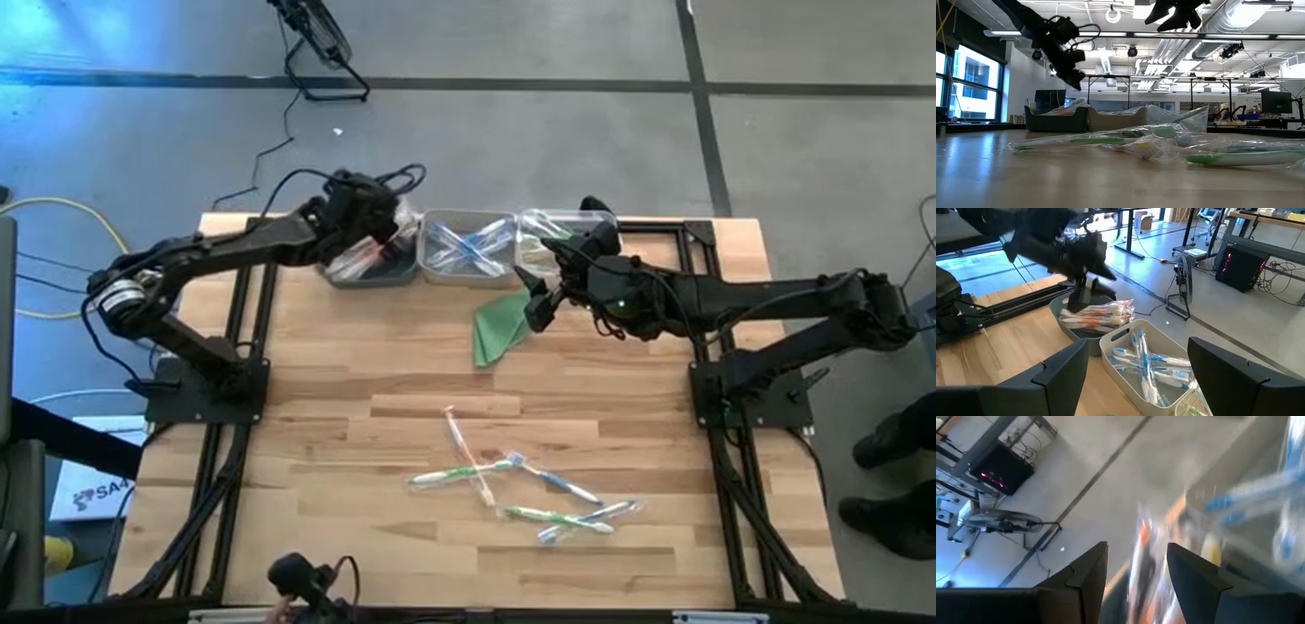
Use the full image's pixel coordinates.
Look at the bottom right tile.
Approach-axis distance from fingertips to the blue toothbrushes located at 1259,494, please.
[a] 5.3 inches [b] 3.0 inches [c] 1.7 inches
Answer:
[b]
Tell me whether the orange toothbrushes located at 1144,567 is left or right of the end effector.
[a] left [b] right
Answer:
[b]
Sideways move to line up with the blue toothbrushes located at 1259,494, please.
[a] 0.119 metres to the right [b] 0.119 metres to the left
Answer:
[a]
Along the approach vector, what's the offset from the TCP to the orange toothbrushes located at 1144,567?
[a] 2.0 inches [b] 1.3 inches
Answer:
[a]
